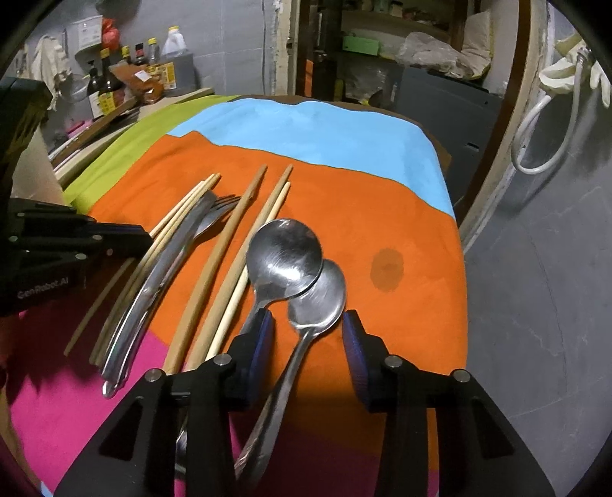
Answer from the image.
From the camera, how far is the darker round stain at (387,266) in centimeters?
14.2cm.
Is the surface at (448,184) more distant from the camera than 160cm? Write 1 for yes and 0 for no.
0
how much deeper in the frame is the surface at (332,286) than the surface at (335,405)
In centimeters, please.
2.7cm.
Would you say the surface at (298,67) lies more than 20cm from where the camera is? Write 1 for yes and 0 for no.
1
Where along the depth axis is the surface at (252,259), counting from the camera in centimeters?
12.5cm.
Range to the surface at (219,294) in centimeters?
11.9cm.
